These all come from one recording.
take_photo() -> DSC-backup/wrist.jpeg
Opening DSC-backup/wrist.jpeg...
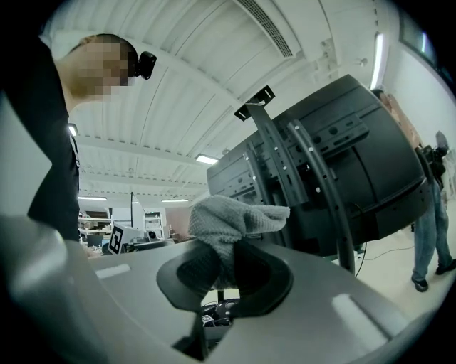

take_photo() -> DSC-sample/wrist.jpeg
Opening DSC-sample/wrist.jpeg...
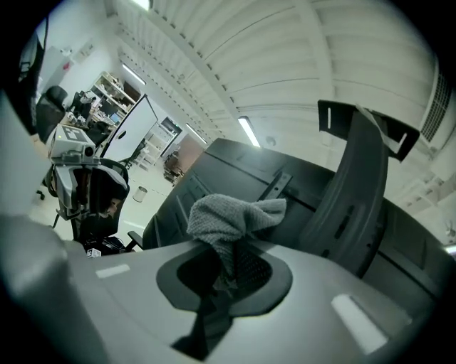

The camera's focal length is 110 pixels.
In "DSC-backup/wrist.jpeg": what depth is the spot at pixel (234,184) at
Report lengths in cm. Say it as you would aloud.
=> Fifty-five centimetres
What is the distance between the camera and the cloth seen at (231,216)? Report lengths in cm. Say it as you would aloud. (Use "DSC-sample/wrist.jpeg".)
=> Nine centimetres
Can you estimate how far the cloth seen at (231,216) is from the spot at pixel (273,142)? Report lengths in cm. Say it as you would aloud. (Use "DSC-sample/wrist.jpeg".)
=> One hundred eighty-two centimetres
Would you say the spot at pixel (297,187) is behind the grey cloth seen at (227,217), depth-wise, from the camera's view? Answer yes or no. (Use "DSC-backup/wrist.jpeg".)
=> Yes
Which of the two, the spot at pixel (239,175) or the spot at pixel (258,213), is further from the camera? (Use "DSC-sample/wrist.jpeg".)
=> The spot at pixel (239,175)
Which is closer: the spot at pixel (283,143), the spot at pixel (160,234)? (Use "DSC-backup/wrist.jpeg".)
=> The spot at pixel (283,143)
